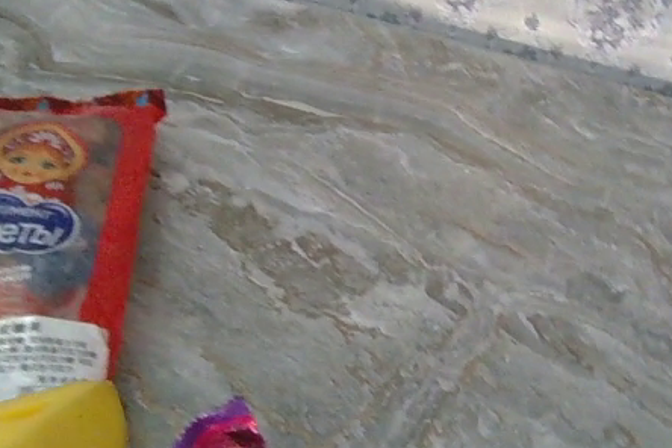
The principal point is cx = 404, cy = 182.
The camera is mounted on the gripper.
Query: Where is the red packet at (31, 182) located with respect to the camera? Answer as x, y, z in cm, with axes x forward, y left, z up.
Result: (26.4, 16.8, 0.0)
